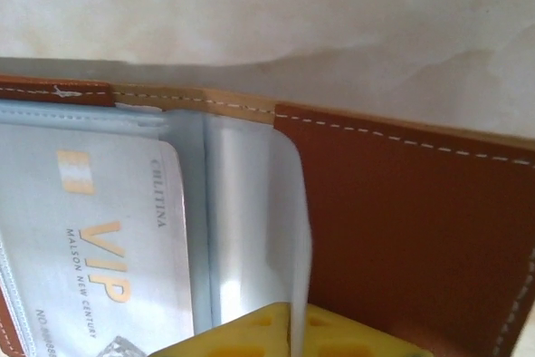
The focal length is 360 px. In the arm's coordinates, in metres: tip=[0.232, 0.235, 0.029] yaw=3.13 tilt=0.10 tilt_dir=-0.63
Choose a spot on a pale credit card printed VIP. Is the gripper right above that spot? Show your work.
Pale credit card printed VIP: pixel (100, 264)
Going straight down, the gripper lands at: (294, 299)
Gap right in the image ≈ -0.053 m
Gap up in the image ≈ 0.010 m
Image right, in the arm's axes = (cos(yaw), sin(yaw)) = (cos(3.13), sin(3.13)) = (-1.000, 0.012)
Image up, in the arm's axes = (-sin(yaw), cos(yaw)) = (-0.012, -1.000)
Move = gap right * image right + gap up * image up = -0.053 * (-1.000, 0.012) + 0.010 * (-0.012, -1.000) = (0.053, -0.011) m
Target = tip + move = (0.232, 0.235) + (0.053, -0.011) = (0.285, 0.224) m
Length of the move = sqrt(0.053^2 + (-0.011)^2) = 0.054 m
Lined up (within 0.02 m)? 0.054 >= 0.02, so no
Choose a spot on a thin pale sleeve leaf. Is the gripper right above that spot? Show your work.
Thin pale sleeve leaf: pixel (254, 218)
Going straight down, the gripper lands at: (294, 299)
Gap right in the image ≈ -0.011 m
Gap up in the image ≈ 0.022 m
Image right, in the arm's axes = (cos(yaw), sin(yaw)) = (cos(3.13), sin(3.13)) = (-1.000, 0.012)
Image up, in the arm's axes = (-sin(yaw), cos(yaw)) = (-0.012, -1.000)
Move = gap right * image right + gap up * image up = -0.011 * (-1.000, 0.012) + 0.022 * (-0.012, -1.000) = (0.011, -0.022) m
Target = tip + move = (0.232, 0.235) + (0.011, -0.022) = (0.243, 0.213) m
Length of the move = sqrt(0.011^2 + (-0.022)^2) = 0.025 m
Lined up (within 0.02 m)? 0.025 >= 0.02, so no
